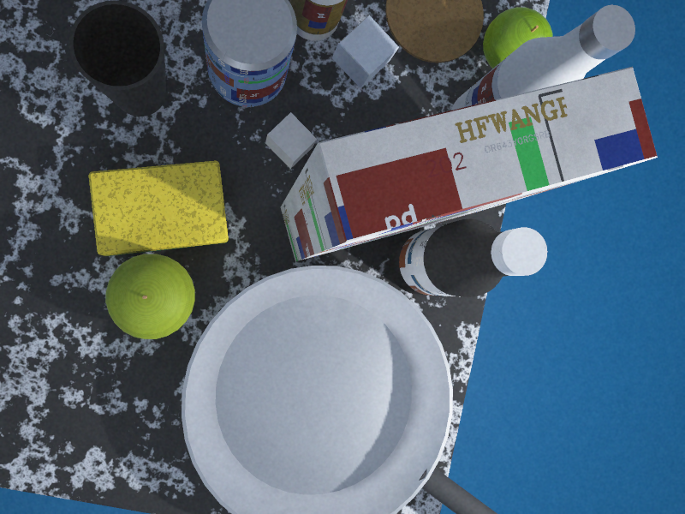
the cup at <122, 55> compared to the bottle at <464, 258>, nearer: The bottle
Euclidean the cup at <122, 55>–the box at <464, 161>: 35.5 centimeters
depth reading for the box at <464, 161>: 33.9 centimeters
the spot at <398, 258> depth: 57.9 centimeters
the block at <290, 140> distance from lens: 56.8 centimeters
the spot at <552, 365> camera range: 162.7 centimeters
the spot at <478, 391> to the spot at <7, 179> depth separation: 103.0 centimeters
